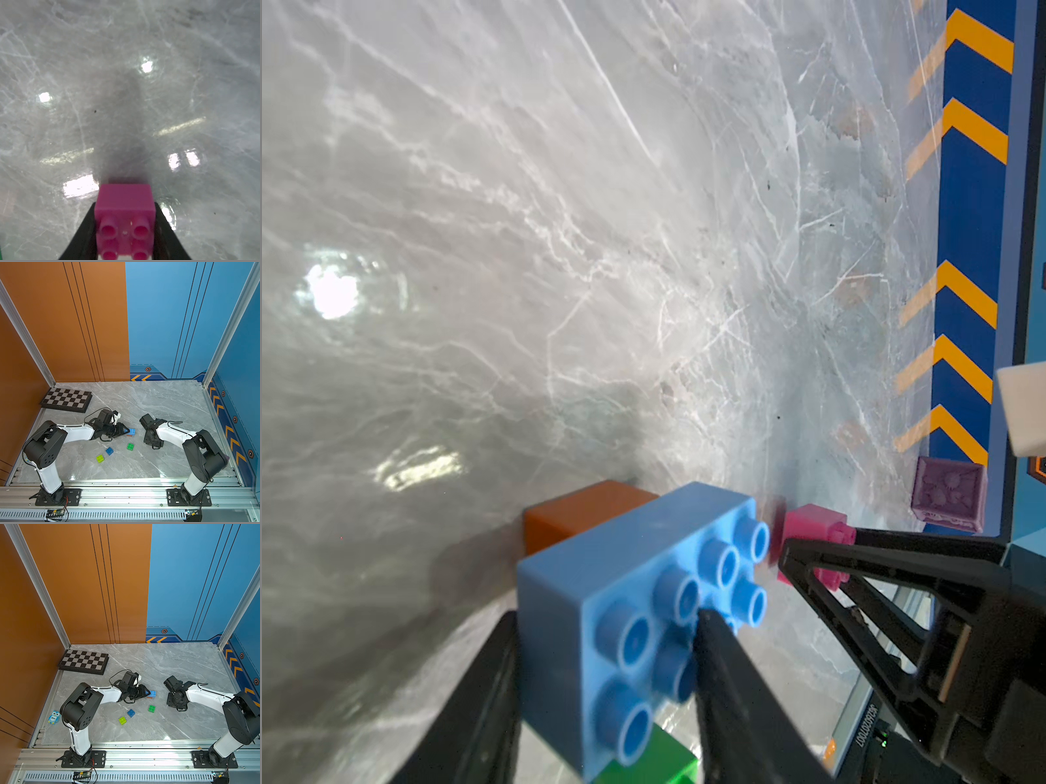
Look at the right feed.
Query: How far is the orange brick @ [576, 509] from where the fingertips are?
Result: 2.9 centimetres
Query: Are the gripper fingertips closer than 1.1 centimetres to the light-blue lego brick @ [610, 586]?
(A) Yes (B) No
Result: B
